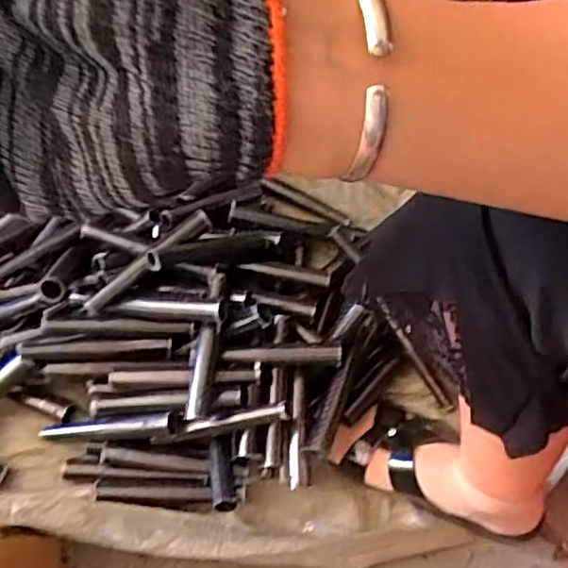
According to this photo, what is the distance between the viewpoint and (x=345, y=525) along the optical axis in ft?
2.06

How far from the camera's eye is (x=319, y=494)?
2.096 feet

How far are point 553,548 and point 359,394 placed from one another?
255mm

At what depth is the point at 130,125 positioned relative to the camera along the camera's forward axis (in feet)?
0.54

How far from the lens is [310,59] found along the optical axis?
6.60 inches

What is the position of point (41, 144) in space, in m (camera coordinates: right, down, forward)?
(-0.072, -0.041, 0.181)

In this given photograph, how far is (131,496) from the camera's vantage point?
0.60 meters

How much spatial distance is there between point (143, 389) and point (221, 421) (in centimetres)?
8.5

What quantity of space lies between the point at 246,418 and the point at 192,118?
464 mm

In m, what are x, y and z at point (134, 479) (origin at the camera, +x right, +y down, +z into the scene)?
(-0.153, 0.201, 0.621)

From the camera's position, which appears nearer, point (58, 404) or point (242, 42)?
point (242, 42)

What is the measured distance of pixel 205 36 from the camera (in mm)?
155

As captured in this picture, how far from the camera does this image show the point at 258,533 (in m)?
0.59

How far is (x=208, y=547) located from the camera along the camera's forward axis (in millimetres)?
571

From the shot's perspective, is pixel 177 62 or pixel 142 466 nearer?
pixel 177 62

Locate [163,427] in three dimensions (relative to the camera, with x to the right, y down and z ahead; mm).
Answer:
(-119, 142, 599)

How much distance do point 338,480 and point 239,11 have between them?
566mm

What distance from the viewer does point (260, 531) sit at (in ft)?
1.96

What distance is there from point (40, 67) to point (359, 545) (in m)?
0.55

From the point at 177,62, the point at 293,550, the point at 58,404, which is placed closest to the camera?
the point at 177,62

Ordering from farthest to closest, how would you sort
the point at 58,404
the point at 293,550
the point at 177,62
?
the point at 58,404
the point at 293,550
the point at 177,62

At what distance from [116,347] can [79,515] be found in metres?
0.16

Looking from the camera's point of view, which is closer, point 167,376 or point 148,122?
point 148,122
